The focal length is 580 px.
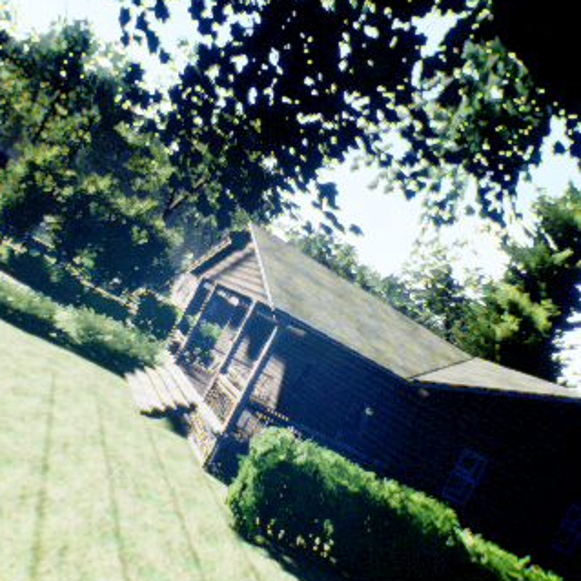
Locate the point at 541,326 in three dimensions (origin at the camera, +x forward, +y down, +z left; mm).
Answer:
(31447, 1990, -13393)

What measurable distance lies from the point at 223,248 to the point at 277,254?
382cm

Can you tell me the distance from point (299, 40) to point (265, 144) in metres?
0.89

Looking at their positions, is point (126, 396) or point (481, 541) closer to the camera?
point (481, 541)

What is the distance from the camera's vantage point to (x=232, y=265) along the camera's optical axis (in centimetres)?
2127

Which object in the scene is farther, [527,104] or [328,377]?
[328,377]

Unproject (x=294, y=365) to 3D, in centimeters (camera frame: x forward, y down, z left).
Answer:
(2474, 321, -14)

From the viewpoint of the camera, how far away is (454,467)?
17271 mm

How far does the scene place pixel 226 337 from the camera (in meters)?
34.0

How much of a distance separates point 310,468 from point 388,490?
1.96m

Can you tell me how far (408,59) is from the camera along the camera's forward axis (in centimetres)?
481

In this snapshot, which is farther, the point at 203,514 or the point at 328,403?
the point at 328,403

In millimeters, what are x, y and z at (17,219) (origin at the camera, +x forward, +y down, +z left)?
(31596, -3841, 14928)

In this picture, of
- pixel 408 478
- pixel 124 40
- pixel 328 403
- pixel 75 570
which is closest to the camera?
pixel 124 40

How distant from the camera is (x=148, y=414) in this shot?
16.8 metres

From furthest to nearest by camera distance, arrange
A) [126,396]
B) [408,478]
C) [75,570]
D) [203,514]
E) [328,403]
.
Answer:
[328,403] → [126,396] → [408,478] → [203,514] → [75,570]

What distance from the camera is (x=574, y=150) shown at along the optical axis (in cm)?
1124

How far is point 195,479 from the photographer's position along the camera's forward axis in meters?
13.5

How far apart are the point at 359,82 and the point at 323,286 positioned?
11.8m

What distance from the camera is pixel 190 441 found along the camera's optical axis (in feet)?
53.7

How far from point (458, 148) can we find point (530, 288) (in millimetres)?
25052

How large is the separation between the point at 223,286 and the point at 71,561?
15.8 meters

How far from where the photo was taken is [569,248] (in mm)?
32320
